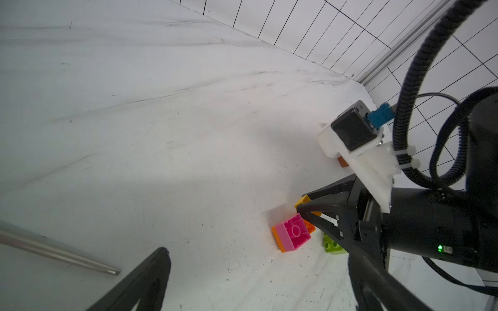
How distant is the metal rod at (52, 249) from the gripper fingertips (cm)? Digits only.
16.2
